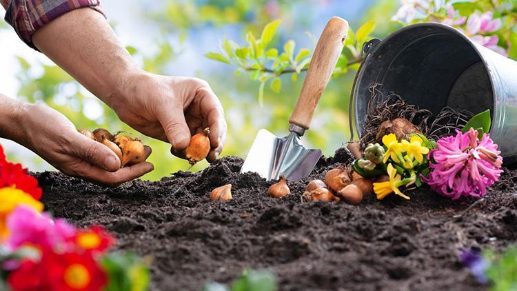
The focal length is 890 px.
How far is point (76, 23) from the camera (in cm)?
124.6
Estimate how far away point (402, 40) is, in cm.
123.6
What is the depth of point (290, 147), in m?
1.247
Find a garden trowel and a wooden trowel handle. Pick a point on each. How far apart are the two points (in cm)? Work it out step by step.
Garden trowel: at (300, 121), depth ≈ 123.5 cm
Wooden trowel handle: at (319, 71), depth ≈ 123.5 cm
Offset across the image ≈ 7.4 cm
Depth offset = 123.5 - 123.5 = 0.0 cm
Total distance = √(offset across the image² + depth offset²) = √(7.4² + 0.0²) = 7.4 cm
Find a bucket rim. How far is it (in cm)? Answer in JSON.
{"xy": [409, 28], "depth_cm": 118.9}
